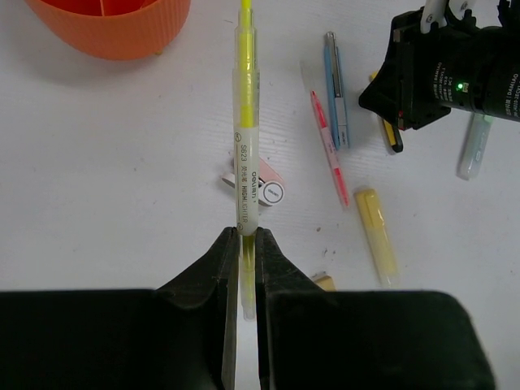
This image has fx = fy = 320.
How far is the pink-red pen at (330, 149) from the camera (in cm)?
36.8
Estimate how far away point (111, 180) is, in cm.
31.7
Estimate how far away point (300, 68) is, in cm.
36.6
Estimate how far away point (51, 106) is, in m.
0.308
